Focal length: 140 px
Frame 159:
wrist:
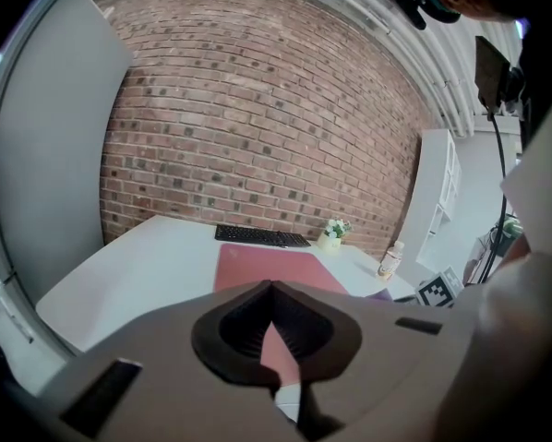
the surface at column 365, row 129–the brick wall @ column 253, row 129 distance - 71 centimetres
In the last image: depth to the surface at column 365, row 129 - 70 centimetres
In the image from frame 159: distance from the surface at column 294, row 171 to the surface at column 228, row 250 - 49 centimetres
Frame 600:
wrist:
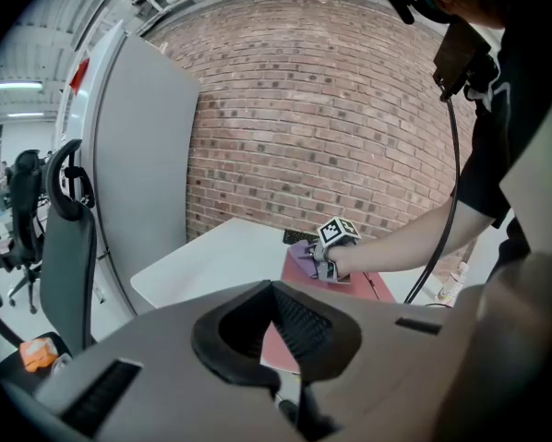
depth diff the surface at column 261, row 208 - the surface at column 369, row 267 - 47 centimetres
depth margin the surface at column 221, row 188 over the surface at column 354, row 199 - 10 centimetres
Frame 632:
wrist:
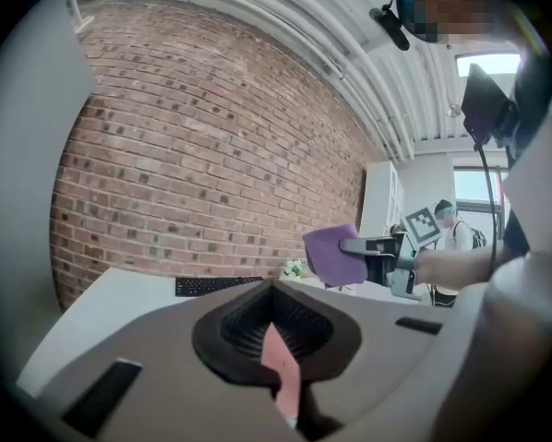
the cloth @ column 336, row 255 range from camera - 28 centimetres
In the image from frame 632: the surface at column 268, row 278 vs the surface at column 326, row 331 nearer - The surface at column 326, row 331
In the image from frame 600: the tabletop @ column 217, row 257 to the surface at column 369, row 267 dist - 43 centimetres
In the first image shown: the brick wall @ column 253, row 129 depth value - 55 centimetres
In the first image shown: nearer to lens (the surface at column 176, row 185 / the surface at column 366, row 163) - The surface at column 176, row 185
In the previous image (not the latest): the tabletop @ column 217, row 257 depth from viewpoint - 43 centimetres
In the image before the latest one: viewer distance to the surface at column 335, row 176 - 63 centimetres
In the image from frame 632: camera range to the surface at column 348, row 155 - 120 centimetres
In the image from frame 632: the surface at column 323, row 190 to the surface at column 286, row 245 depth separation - 14 centimetres
